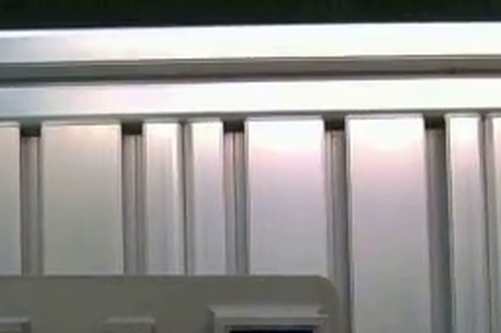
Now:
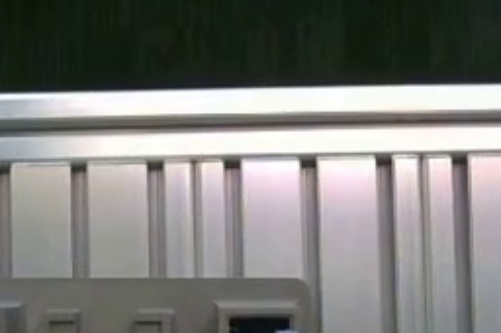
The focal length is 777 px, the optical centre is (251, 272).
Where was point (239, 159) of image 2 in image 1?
[243, 119]
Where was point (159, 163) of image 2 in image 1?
[137, 124]
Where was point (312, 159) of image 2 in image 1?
[339, 119]
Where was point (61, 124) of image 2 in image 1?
[8, 72]
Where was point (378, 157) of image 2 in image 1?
[427, 116]
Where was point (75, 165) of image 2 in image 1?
[25, 127]
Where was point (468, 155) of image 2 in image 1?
out of view
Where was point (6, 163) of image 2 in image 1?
out of view
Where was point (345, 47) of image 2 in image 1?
hidden
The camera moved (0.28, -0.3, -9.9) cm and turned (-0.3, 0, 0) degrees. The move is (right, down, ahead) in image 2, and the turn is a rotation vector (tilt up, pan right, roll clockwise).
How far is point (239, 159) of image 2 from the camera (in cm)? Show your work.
Same point in image 1: (243, 119)
Lens distortion: small
Corrected for the turn = (243, 119) rotated by (0.3, 0, 0) degrees = (243, 115)
Shift in y = 115 - 159 = -44 px
Pixels from centre = 115 - 272 = -157 px
Depth = (focal length * move down - pixels from centre * move ahead) / shift = (777 * (-0.3) - (-157) * (-9.9)) / (-44) = (-233.1 - 1554.3) / (-44) = -1787.4 / (-44) = 40.6 cm
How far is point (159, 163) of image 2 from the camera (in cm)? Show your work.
Same point in image 1: (137, 124)
Lens distortion: small
Corrected for the turn = (137, 124) rotated by (0.3, 0, 0) degrees = (137, 120)
Shift in y = 120 - 163 = -43 px
Pixels from centre = 120 - 272 = -152 px
Depth = (focal length * move down - pixels from centre * move ahead) / shift = (777 * (-0.3) - (-152) * (-9.9)) / (-43) = (-233.1 - 1504.8) / (-43) = -1737.9 / (-43) = 40.4 cm
